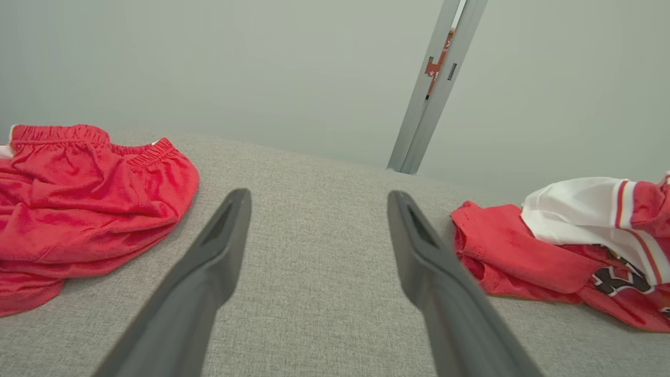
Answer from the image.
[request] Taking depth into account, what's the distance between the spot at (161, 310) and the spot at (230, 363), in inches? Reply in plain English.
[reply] The real-world distance between the spot at (161, 310) and the spot at (230, 363) is approximately 6.3 inches.
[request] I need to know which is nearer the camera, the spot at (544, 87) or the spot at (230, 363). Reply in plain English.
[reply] Of the spot at (544, 87) and the spot at (230, 363), nearest the camera position is the spot at (230, 363).
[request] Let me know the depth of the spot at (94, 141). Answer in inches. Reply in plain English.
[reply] The spot at (94, 141) appears at a camera distance of 10.1 inches.
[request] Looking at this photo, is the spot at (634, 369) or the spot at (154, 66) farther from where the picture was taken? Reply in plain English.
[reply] Looking at the spot at (634, 369) and the spot at (154, 66), the one further back is the spot at (154, 66).
